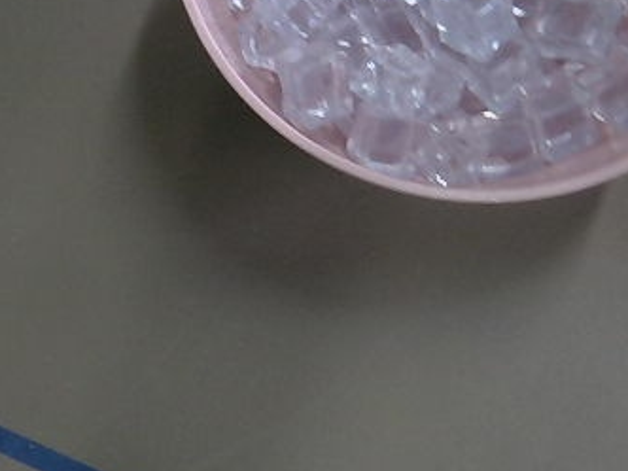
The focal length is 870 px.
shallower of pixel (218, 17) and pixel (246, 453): pixel (218, 17)
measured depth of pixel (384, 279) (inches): 14.2
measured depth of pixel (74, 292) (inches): 14.0
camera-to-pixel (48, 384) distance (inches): 13.8
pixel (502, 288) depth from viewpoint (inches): 14.3
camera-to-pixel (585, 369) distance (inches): 14.1
